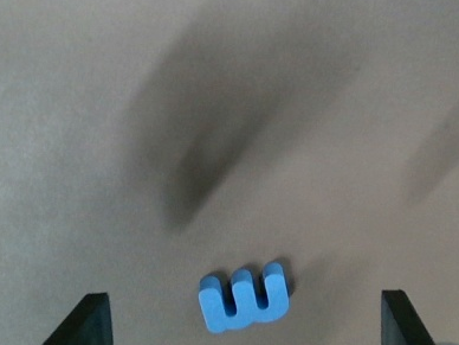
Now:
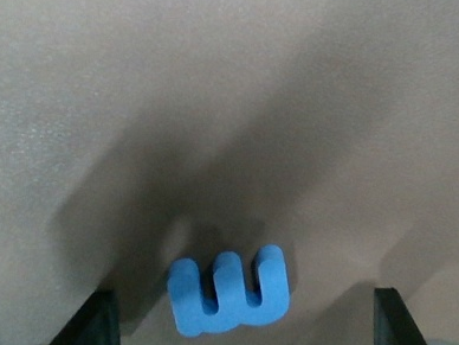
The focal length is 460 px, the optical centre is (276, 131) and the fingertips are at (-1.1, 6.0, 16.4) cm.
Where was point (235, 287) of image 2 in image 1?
[248, 295]
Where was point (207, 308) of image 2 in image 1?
[228, 312]
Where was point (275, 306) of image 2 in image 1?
[278, 307]
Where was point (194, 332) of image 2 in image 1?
[219, 330]
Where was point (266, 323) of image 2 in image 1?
[273, 320]
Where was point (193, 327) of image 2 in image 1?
[219, 326]
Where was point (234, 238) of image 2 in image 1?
[246, 259]
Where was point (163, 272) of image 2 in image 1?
[194, 286]
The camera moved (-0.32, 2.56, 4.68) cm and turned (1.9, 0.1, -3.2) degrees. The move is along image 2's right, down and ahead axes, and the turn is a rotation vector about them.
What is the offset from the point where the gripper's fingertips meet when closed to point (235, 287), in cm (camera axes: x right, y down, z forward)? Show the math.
In image 1: (248, 295)
Lens distortion: small
Without the rotation = (248, 295) rotated by (-1.9, -0.1, 3.2) degrees = (237, 311)
Disparity in y = 311 − 287 = 24 px
Pixels from centre = 311 − 131 = 180 px
Depth = (focal length × move down − pixels from centre × move ahead) ÷ disparity = (460 × 2.56 − 180 × 4.68) ÷ 24 = (1177.6 − 842.4) ÷ 24 = 335.2 ÷ 24 = 14.0 cm
Right of the camera = (x − centre x) × depth ÷ focal length = (235 − 276) × 14.0 ÷ 460 = -1.2 cm
Down from the camera = (y − centre y) × depth ÷ focal length = (287 − 131) × 14.0 ÷ 460 = 4.7 cm
Offset = (right, down, depth) − fingertips = (-1.2, 4.7, 14.0) − (-1.1, 6.0, 16.4) = (-0.1, -1.3, -2.4) cm
If I closed now, would that point be between the fingertips? maybe
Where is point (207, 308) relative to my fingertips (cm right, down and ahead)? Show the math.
In image 1: (228, 312)
Lens distortion: small
Without the rotation = (228, 312) rotated by (-1.9, -0.1, 3.2) degrees = (216, 327)
Disparity in y = 327 − 308 = 19 px
Pixels from centre = 327 − 131 = 196 px
Depth = (focal length × move down − pixels from centre × move ahead) ÷ disparity = (460 × 2.56 − 196 × 4.68) ÷ 19 = (1177.6 − 917.28) ÷ 19 = 260.32 ÷ 19 = 13.7 cm
Right of the camera = (x − centre x) × depth ÷ focal length = (207 − 276) × 13.7 ÷ 460 = -2.1 cm
Down from the camera = (y − centre y) × depth ÷ focal length = (308 − 131) × 13.7 ÷ 460 = 5.3 cm
Offset = (right, down, depth) − fingertips = (-2.1, 5.3, 13.7) − (-1.1, 6.0, 16.4) = (-1.0, -0.7, -2.7) cm
If I closed now, would that point be between the fingertips? yes
